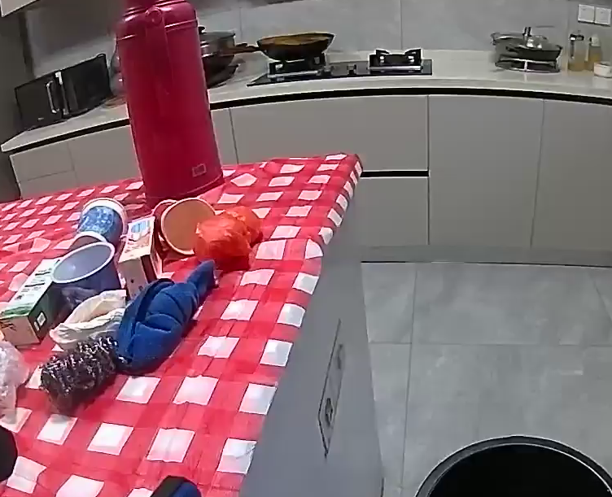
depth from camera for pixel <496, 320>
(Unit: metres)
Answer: Its depth is about 1.733 metres.
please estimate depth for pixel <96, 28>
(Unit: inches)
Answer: Looks like 95.4 inches.
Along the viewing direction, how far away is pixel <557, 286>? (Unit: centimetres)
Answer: I'd say 186.7 centimetres.
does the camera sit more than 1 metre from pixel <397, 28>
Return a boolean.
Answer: True
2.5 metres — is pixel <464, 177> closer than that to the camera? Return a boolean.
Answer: True
